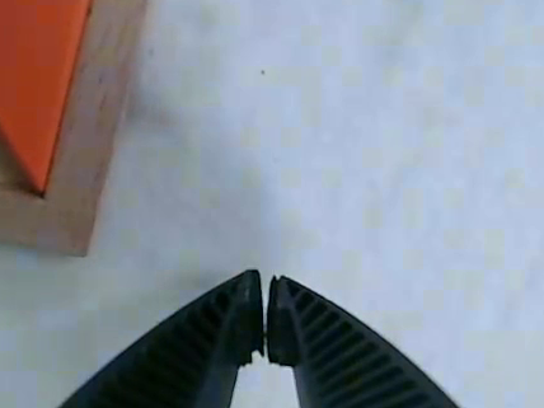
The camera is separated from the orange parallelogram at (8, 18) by 10 cm.
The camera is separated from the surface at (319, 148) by 12 cm.
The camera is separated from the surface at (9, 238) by 11 cm.
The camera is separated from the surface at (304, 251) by 13 cm.
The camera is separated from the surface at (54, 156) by 11 cm.
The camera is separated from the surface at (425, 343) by 14 cm.
